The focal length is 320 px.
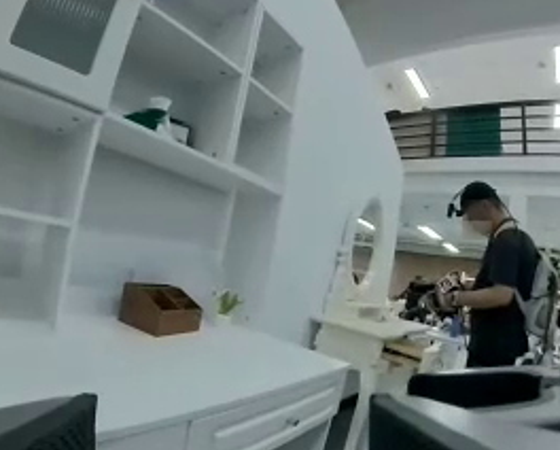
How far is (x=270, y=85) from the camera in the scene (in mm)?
1279

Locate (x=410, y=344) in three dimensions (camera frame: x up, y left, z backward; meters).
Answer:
(-0.626, -0.707, -1.612)

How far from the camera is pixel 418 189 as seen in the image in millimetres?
4556

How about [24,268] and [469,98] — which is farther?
[469,98]

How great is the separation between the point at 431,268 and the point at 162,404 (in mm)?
5741

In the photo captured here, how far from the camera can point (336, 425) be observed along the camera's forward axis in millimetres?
1932

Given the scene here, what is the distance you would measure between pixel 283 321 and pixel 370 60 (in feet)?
15.041

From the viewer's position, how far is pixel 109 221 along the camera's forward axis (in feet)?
2.980

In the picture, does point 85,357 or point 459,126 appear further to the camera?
point 459,126

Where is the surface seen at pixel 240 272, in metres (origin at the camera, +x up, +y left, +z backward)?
(-0.184, 0.149, -1.213)

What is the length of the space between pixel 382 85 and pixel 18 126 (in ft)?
18.264

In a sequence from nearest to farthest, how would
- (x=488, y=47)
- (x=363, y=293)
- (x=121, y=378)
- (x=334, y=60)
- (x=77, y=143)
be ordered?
(x=121, y=378) < (x=77, y=143) < (x=334, y=60) < (x=363, y=293) < (x=488, y=47)

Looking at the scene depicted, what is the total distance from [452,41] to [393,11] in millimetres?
1083

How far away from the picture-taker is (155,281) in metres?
1.049

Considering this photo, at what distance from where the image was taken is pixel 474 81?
174.18 inches

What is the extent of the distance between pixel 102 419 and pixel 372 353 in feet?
5.029

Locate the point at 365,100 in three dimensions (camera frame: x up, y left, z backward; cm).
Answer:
(88.2, -62.1, -222.6)

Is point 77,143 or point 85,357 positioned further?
point 77,143

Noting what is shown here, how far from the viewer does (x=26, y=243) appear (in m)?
0.705

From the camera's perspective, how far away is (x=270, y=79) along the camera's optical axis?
1286 mm

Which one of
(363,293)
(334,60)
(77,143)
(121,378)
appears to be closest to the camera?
(121,378)

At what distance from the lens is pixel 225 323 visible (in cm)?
107.6

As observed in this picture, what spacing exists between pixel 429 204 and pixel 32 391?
16.809 ft
